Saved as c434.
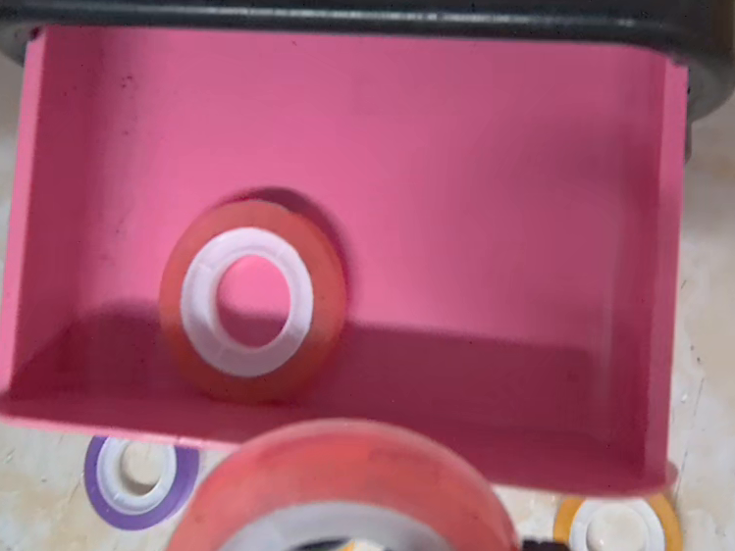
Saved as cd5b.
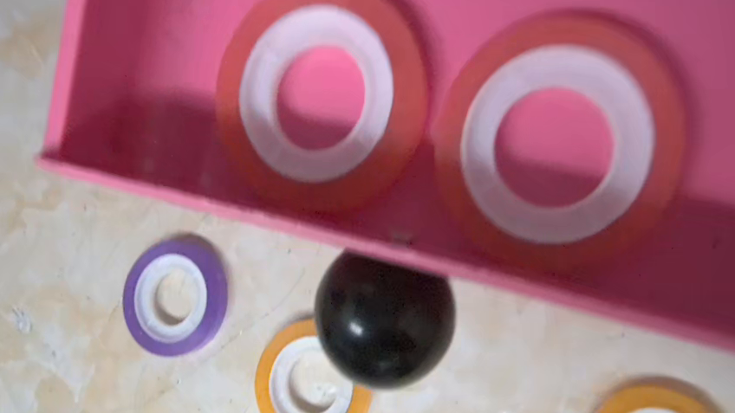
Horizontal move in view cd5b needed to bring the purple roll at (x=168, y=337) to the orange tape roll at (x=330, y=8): right.
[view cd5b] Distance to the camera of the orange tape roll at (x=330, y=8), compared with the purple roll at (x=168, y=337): closer.
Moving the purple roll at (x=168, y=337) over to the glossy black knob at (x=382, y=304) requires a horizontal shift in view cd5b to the right.
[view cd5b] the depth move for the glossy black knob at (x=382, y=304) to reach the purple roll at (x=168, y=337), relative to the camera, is farther
